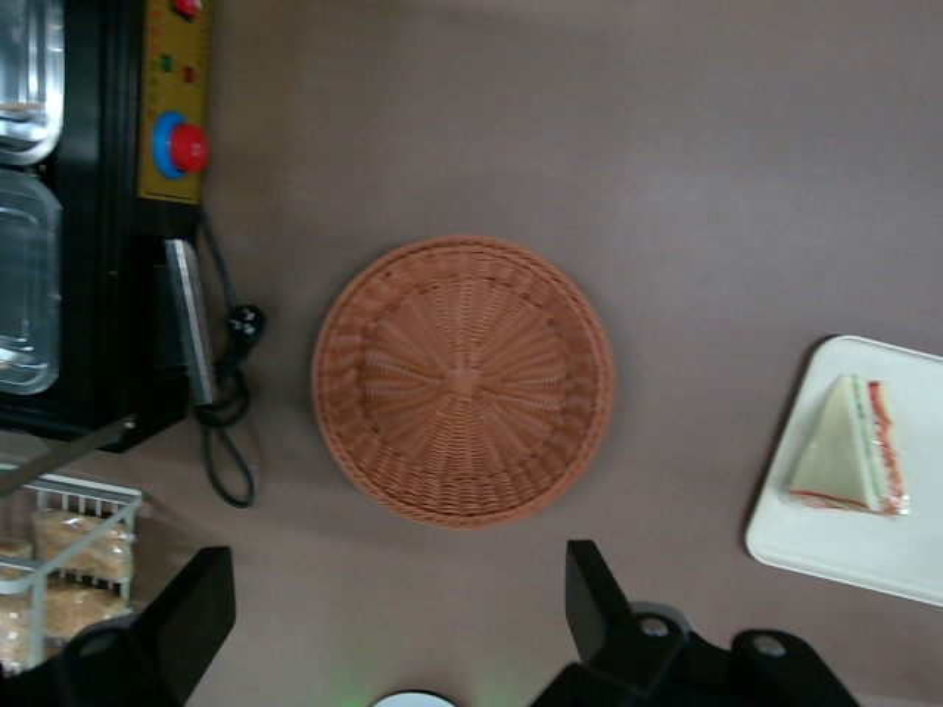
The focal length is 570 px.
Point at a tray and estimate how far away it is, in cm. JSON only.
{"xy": [878, 553], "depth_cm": 63.0}
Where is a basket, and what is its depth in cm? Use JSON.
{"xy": [463, 364], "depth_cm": 59.7}
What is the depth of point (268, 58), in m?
0.554
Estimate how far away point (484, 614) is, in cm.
66.6
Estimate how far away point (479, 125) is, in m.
0.559
